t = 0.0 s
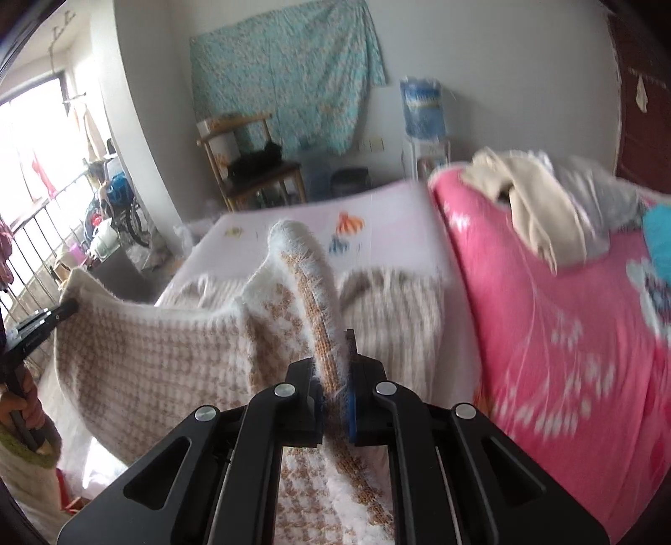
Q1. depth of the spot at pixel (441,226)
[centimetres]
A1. 42.5 centimetres.

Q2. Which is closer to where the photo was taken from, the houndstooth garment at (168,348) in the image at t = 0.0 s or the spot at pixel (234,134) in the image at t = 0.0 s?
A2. The houndstooth garment at (168,348) in the image at t = 0.0 s.

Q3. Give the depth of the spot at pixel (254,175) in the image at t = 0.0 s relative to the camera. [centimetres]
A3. 119.7 centimetres.

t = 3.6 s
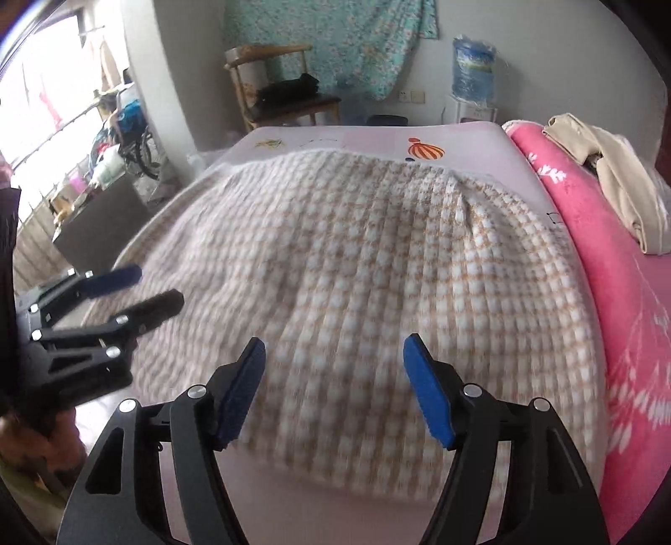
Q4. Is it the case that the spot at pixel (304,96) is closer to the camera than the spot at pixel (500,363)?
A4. No.

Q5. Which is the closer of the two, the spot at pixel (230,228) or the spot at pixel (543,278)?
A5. The spot at pixel (543,278).

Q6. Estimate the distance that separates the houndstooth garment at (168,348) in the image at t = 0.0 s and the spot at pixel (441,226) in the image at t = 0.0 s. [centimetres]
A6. 43.7 centimetres.

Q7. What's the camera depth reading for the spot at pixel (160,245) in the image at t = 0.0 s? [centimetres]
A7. 161.4 centimetres.

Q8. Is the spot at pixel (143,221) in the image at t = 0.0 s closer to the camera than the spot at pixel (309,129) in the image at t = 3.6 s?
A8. No.

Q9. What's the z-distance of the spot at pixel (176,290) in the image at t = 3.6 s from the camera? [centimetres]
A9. 14.8 centimetres.

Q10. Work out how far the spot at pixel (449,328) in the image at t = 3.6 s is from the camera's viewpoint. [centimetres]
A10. 14.1 centimetres.

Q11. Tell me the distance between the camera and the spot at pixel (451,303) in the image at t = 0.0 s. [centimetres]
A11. 30.2 centimetres.

